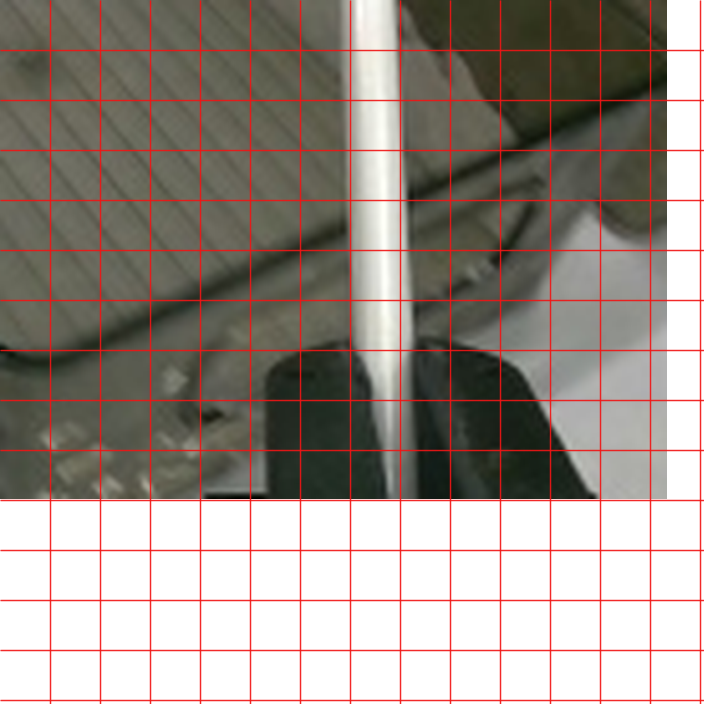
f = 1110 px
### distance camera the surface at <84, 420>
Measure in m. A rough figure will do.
0.17 metres

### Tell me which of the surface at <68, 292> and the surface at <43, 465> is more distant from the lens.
the surface at <68, 292>

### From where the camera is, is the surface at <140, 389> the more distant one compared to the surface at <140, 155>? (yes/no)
no

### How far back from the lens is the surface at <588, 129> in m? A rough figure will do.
0.21 metres

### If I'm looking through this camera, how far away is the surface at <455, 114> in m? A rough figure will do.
0.29 metres

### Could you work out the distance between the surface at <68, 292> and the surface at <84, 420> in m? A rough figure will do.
0.09 metres

